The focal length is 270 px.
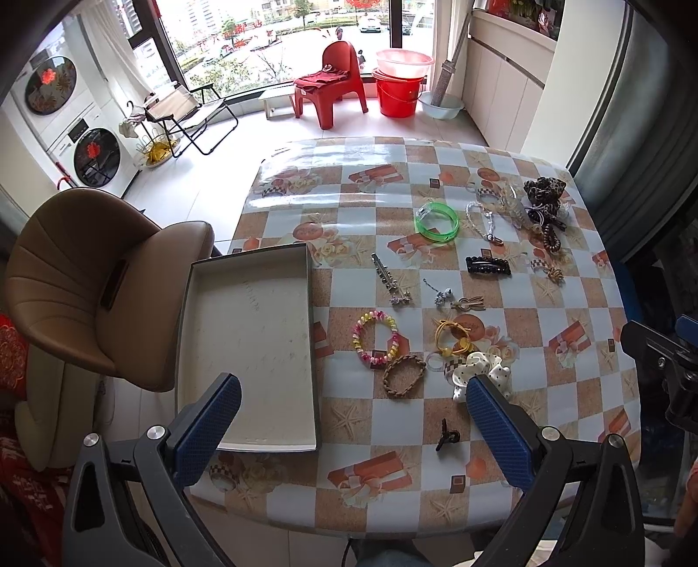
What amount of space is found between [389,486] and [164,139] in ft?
8.952

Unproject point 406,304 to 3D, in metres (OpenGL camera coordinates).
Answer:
(0.079, -0.009, -0.383)

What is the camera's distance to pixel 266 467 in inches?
11.64

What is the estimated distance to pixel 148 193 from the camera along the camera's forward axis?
4.855ft

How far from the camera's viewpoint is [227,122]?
1.727m

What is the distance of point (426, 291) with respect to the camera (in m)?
0.389

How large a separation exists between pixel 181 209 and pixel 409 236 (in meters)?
1.514

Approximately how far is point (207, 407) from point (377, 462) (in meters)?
0.283

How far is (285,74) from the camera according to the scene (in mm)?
1555

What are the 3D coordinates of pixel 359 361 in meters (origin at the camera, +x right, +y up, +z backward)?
(0.009, -0.085, -0.355)

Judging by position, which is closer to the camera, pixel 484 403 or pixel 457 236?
pixel 484 403

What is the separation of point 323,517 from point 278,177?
0.606m

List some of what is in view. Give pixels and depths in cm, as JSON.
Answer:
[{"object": "tray", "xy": [249, 331], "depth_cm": 37.7}]

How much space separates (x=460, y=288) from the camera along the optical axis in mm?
387

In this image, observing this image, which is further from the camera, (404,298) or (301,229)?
(301,229)

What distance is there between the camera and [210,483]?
0.282 meters

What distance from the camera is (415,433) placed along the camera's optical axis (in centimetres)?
30.9

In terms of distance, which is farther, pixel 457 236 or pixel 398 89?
pixel 398 89
